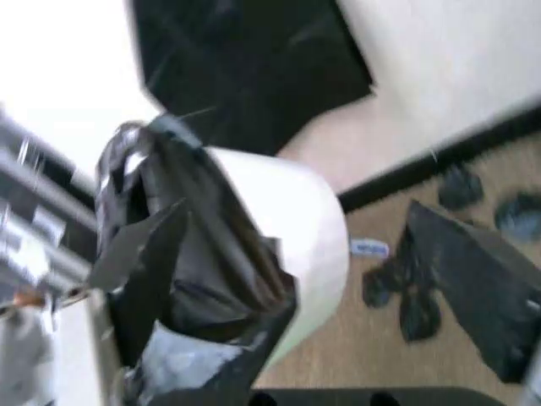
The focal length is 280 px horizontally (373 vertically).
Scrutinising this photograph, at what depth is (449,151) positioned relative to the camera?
478mm

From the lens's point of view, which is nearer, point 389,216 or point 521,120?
point 521,120

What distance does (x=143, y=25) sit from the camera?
41.5 centimetres

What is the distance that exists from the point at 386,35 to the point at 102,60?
0.524 meters

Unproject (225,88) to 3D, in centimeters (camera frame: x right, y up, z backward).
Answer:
(-6.9, 14.7, -46.0)

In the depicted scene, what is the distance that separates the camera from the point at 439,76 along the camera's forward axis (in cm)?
40.4

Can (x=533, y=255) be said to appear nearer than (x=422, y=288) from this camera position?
Yes

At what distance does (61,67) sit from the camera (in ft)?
1.907

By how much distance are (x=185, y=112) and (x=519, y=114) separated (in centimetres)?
53.3

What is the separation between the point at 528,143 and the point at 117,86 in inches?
29.81

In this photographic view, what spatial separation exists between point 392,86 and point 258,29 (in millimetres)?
223

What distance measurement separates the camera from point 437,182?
0.516m

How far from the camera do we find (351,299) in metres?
0.549

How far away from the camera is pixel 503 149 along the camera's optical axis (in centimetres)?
44.7

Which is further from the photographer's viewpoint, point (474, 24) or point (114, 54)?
point (114, 54)

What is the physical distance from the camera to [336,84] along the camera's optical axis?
41.5 cm

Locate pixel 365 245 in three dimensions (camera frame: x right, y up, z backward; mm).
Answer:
(210, -65, -579)
